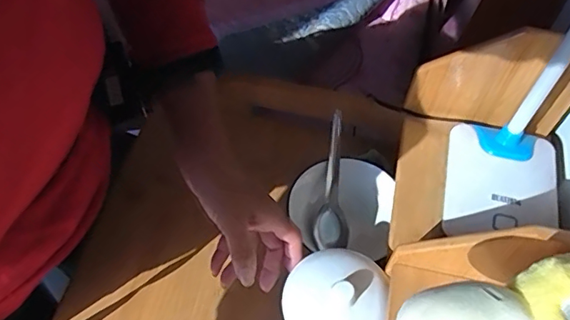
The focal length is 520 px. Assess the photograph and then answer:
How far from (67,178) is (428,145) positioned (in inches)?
14.76

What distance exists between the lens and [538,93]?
0.478m

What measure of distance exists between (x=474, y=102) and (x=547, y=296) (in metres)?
0.339

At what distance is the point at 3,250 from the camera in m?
0.371

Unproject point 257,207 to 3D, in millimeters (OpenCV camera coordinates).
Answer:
(-23, 39, 423)

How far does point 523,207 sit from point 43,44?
0.439 metres

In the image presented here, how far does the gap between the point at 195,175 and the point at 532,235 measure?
0.258 m

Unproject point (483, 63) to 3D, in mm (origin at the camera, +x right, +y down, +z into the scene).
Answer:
(201, -97, 521)

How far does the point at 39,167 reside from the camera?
12.30 inches

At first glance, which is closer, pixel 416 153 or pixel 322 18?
pixel 416 153

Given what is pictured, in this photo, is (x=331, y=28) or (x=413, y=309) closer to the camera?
(x=413, y=309)

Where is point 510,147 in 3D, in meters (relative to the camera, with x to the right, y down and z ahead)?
(0.234, -0.013, 0.536)

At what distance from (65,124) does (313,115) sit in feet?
1.267

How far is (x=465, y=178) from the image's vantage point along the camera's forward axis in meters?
0.522

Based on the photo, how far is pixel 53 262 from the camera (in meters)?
0.422

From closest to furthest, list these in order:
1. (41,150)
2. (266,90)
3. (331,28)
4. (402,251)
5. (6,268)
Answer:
(41,150) < (6,268) < (402,251) < (266,90) < (331,28)

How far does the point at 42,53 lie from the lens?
27.8 centimetres

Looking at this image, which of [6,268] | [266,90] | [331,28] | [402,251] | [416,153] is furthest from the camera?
[331,28]

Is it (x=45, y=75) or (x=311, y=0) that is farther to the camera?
(x=311, y=0)

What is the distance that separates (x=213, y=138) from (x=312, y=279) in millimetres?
160

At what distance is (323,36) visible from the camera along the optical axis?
3.251ft

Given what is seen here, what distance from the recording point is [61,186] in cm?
39.9

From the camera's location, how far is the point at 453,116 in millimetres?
584
